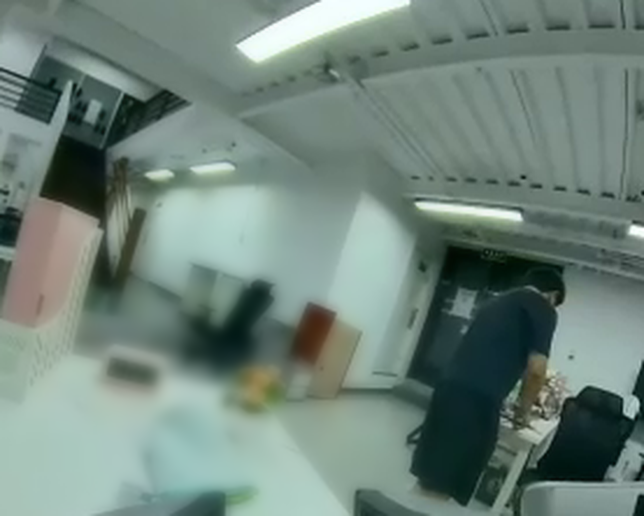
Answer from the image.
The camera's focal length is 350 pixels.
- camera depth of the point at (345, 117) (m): 3.43
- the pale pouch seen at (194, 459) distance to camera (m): 0.42
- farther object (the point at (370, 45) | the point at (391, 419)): point at (391, 419)
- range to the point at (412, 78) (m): 2.32
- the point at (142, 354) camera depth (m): 0.65
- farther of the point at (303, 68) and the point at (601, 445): point at (303, 68)
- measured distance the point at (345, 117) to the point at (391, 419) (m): 3.22
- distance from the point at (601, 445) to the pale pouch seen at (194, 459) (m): 2.55
